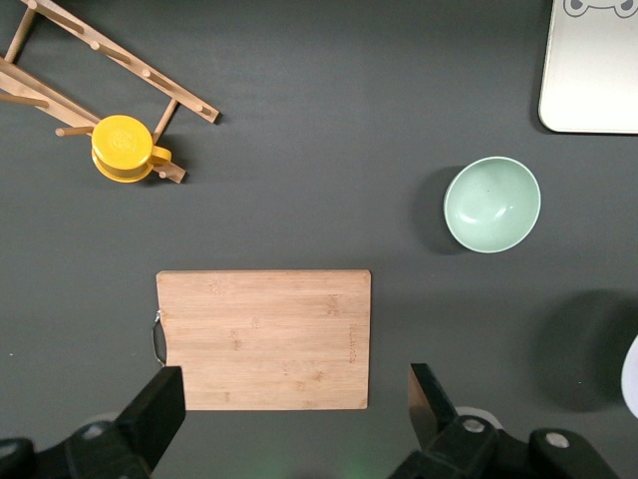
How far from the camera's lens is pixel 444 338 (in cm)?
63.4

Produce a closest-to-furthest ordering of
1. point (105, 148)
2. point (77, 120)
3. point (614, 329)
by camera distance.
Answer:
point (105, 148), point (77, 120), point (614, 329)

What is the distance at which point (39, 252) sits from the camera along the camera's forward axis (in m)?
0.596

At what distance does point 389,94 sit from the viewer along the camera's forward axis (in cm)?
55.3

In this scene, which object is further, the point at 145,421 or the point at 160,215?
the point at 160,215

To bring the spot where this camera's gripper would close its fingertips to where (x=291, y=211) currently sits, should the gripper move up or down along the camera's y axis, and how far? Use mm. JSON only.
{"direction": "up", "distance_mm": 112}

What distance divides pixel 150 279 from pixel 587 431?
0.790 meters

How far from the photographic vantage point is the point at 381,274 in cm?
61.0

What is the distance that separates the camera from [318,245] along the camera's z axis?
0.599 metres

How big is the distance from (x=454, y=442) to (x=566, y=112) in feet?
1.994

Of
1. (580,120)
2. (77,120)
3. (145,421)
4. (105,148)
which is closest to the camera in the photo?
(145,421)

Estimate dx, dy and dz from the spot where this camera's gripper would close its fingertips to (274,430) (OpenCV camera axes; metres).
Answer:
(-0.072, 0.262, 0.503)

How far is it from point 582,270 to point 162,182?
2.194ft

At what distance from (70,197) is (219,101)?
270 mm

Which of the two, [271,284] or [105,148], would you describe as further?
[271,284]

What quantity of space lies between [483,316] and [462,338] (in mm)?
51

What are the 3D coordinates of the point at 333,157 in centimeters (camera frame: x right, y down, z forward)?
(1.7, -12.8, 57.1)

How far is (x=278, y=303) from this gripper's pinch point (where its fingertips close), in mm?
444

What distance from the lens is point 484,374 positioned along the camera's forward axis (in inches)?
25.54

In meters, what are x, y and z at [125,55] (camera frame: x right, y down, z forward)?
(-0.235, -0.224, 0.457)

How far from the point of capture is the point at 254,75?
545mm

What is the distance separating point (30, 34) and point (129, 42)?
134mm

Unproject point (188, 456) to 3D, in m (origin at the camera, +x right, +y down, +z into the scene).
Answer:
(-0.235, 0.375, 0.676)

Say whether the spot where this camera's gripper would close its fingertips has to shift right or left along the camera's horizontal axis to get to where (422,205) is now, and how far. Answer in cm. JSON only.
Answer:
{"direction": "right", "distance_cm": 16.3}

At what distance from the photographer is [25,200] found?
578mm

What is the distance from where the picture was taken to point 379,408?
660 millimetres

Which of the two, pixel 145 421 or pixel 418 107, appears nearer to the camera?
pixel 145 421
